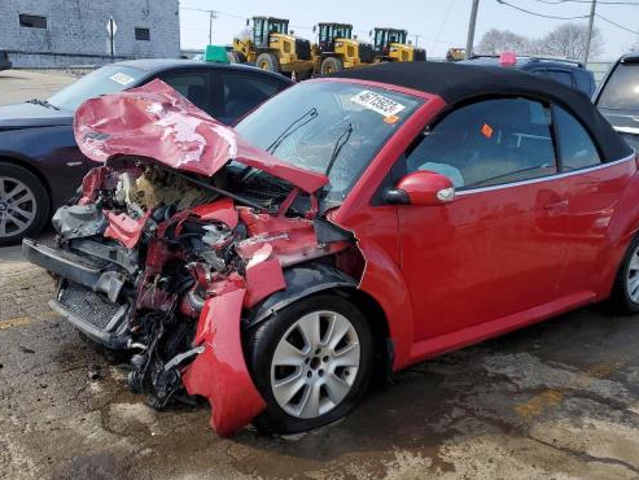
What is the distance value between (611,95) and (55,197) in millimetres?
5805

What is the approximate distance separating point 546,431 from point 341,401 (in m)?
1.02

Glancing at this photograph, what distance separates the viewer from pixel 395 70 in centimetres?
392

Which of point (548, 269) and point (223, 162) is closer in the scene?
point (223, 162)

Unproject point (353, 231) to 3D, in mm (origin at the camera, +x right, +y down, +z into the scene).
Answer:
(156, -39, 3036)

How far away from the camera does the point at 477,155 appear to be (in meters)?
3.56

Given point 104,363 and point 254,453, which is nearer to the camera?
point 254,453

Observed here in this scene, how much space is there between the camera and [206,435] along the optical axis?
10.0 ft

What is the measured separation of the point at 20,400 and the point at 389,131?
229 centimetres

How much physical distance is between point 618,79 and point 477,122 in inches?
174

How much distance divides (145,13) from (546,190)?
161 ft

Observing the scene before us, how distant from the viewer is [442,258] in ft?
11.0

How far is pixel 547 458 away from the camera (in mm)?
2968

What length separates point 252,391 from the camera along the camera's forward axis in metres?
2.78

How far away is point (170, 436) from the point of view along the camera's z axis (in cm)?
304

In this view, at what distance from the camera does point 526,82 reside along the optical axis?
389 centimetres

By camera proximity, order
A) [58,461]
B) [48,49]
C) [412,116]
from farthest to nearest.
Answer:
1. [48,49]
2. [412,116]
3. [58,461]

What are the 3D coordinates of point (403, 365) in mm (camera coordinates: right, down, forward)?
(429, 636, 3335)

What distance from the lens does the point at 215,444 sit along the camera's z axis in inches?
118

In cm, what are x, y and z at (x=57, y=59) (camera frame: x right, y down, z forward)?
(-1692, -1169, 4343)

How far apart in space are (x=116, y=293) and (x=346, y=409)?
4.08 ft

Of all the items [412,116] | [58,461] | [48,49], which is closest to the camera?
[58,461]

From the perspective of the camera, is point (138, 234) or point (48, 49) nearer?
point (138, 234)
